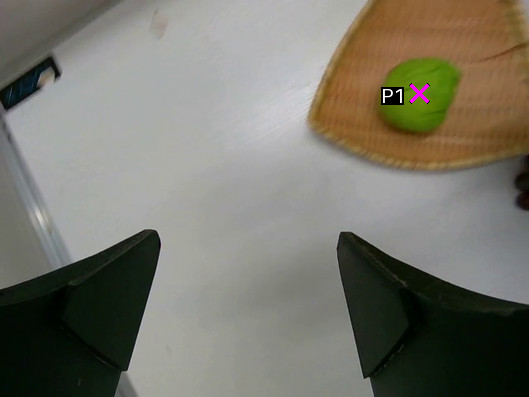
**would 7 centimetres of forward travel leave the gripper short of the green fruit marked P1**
Yes

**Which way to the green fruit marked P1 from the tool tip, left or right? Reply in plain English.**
The green fruit marked P1? right.

